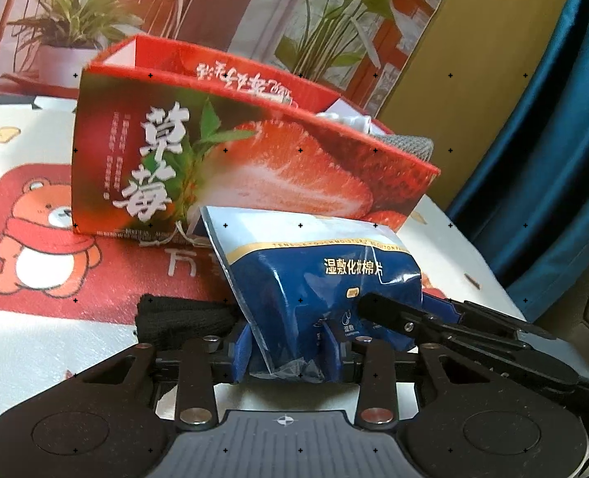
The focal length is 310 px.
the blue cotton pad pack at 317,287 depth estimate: 14.5cm
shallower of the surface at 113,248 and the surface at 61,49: The surface at 113,248
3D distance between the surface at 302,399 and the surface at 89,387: 13.6cm
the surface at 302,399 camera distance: 16.6cm
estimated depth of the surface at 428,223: 51.0cm
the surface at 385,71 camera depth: 60.4cm
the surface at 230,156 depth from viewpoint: 18.8cm
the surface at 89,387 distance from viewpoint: 5.8cm
